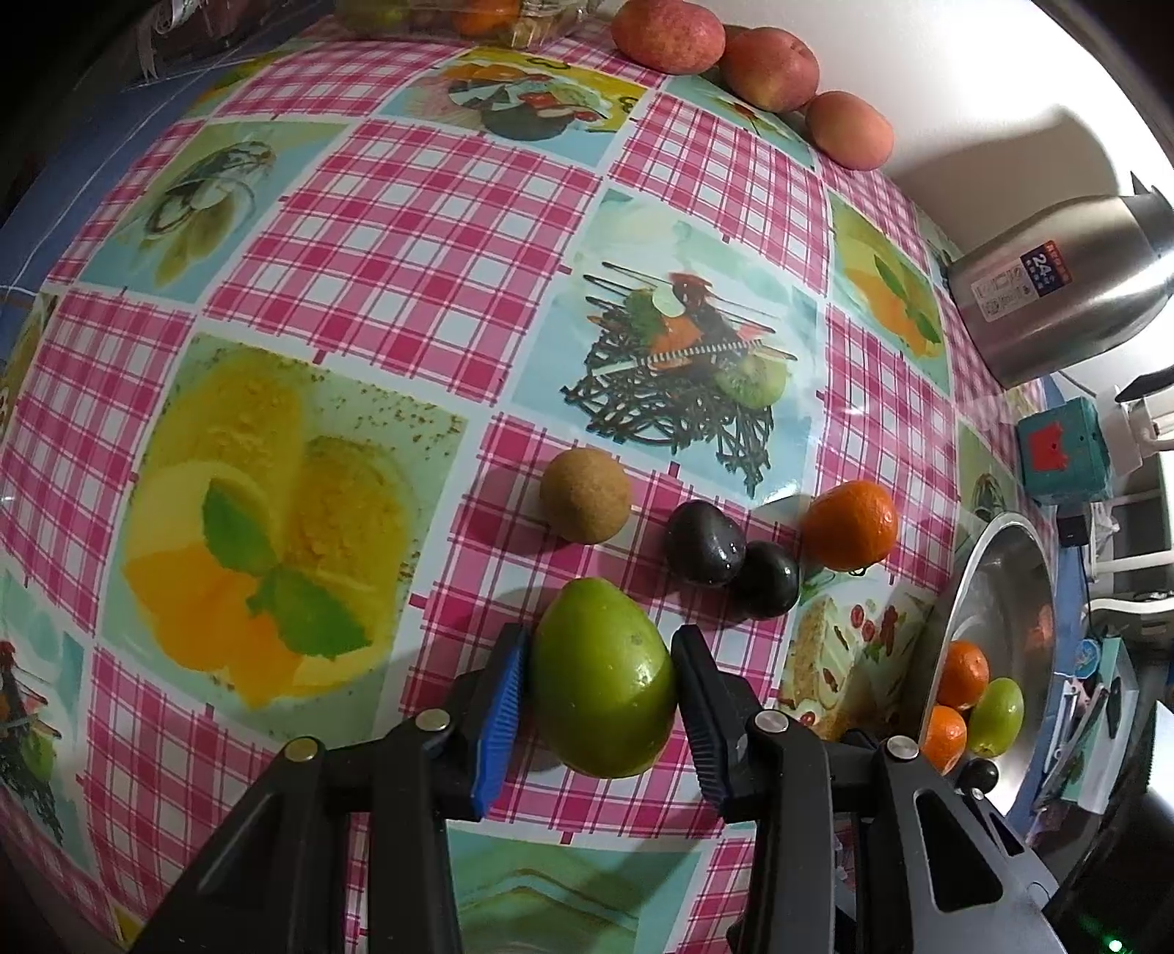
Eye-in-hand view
If the photo is cropped starting at the upper edge, would the green oval fruit located at [602, 674] be removed before the orange located at [851, 525]?
No.
Which way would a fan aimed from the brown round fruit located at [585, 495] at the orange located at [851, 525] push the air, left or right as seen by the camera?
Right.
In a horizontally flipped copy of this image, which side of the orange located at [851, 525] would the green oval fruit located at [602, 674] be on, right or left?
Right.
